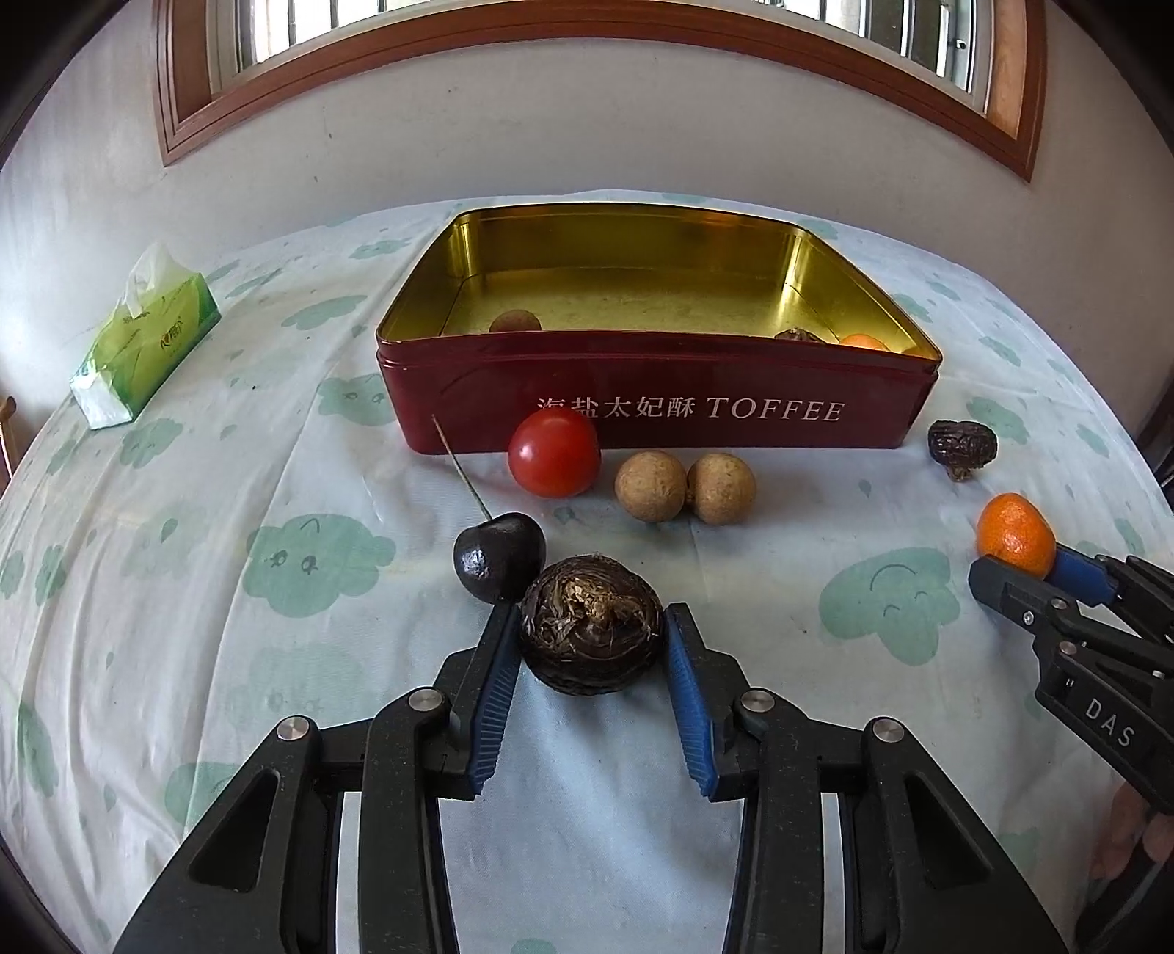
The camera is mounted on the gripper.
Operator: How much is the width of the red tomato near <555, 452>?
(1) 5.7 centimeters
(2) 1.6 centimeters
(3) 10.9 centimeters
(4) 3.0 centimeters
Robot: (4) 3.0 centimeters
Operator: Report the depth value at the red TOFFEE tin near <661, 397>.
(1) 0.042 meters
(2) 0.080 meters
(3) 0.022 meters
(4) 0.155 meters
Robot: (4) 0.155 meters
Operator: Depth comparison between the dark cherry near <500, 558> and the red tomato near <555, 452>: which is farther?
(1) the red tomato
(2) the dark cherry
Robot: (1) the red tomato
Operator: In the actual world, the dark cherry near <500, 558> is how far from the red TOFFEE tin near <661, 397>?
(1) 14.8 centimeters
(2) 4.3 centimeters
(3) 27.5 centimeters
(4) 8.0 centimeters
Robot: (4) 8.0 centimeters
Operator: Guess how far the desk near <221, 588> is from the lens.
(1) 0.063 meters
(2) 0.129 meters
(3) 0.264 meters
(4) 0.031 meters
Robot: (2) 0.129 meters
